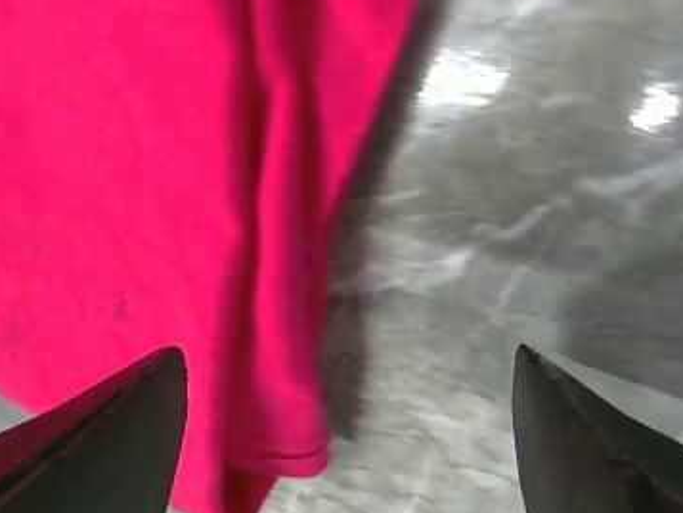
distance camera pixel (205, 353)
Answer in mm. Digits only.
167
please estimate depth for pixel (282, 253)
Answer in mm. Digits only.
152
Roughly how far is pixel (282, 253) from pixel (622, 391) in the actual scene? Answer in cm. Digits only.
7.4
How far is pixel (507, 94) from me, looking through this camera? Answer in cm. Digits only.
13.1
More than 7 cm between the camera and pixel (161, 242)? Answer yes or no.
yes
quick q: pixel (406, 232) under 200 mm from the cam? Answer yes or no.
yes
